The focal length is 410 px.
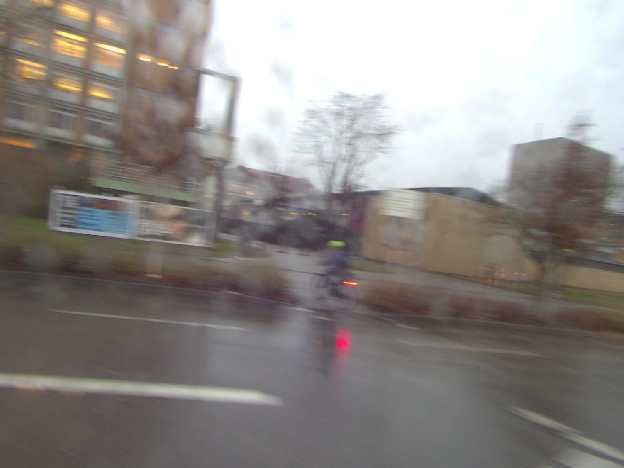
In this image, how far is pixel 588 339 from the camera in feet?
40.2

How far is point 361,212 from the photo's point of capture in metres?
63.8

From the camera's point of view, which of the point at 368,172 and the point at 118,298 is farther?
the point at 368,172

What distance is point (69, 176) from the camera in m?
30.0

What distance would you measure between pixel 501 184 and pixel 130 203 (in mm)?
19568

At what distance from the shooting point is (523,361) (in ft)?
24.3

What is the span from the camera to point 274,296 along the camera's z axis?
10599 mm

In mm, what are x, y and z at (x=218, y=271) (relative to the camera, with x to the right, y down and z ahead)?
(-2449, 935, 10631)

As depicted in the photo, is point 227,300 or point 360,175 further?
point 360,175

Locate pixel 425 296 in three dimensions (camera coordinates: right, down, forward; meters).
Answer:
(3.33, 1.77, 12.05)

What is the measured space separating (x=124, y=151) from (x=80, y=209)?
9818mm

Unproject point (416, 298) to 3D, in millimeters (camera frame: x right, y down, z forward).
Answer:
(2996, 1790, 11729)

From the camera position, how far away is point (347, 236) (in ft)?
148

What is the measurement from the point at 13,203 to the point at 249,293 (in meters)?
25.1

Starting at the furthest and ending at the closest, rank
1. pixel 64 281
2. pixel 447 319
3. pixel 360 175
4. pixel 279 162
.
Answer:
pixel 279 162, pixel 360 175, pixel 447 319, pixel 64 281

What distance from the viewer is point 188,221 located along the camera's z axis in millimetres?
19714

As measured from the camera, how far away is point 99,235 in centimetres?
1818

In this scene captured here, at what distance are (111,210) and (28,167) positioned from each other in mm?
16150

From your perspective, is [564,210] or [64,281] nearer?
[64,281]

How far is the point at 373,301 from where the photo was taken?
455 inches

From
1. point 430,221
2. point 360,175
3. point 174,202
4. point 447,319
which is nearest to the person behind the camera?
point 447,319

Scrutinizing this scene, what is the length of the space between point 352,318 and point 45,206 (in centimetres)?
2478

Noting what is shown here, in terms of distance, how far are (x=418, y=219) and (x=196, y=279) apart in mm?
6286
